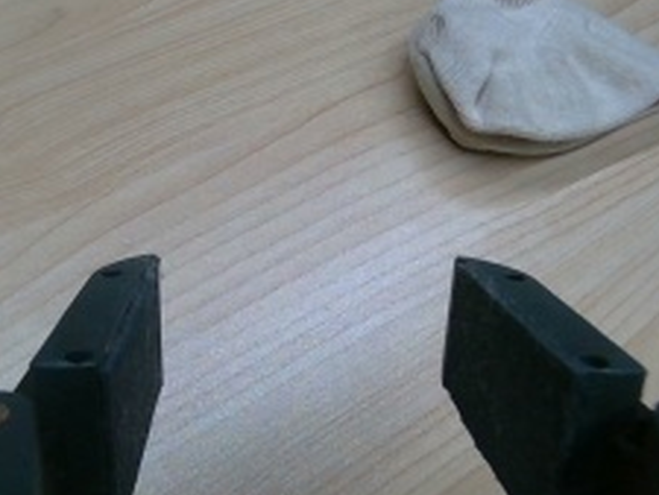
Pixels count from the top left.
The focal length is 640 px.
<question>Quick one: how much further out is the spot at x=587, y=127 than the spot at x=174, y=306?
[A] 2.7 inches
[B] 1.7 inches</question>
<answer>[B]</answer>
<question>Give me the depth of the spot at x=314, y=24.
[A] 9.8 inches
[B] 5.1 inches</question>
<answer>[A]</answer>
<question>What depth would a depth sensor at the camera report for the spot at x=645, y=215?
[A] 4.5 inches
[B] 2.5 inches
[C] 8.2 inches</question>
<answer>[C]</answer>
<question>What is the depth value of the spot at x=437, y=218?
[A] 22.6 inches
[B] 7.7 inches
[C] 15.8 inches
[D] 11.0 inches</question>
<answer>[B]</answer>
<question>Are the camera and the spot at x=481, y=226 separated by more than 20 inches?
[A] No
[B] Yes</question>
<answer>[A]</answer>
<question>What's the depth of the spot at x=648, y=62 in this frame?
[A] 5.8 inches
[B] 8.9 inches
[C] 3.8 inches</question>
<answer>[B]</answer>
<question>Let me check the distance from the spot at x=174, y=306 to the spot at x=437, y=218.
[A] 5.9 inches
[B] 3.3 inches</question>
<answer>[B]</answer>
<question>The spot at x=648, y=62 and the spot at x=587, y=127: distance?
[A] 0.9 inches
[B] 1.5 inches</question>
<answer>[B]</answer>
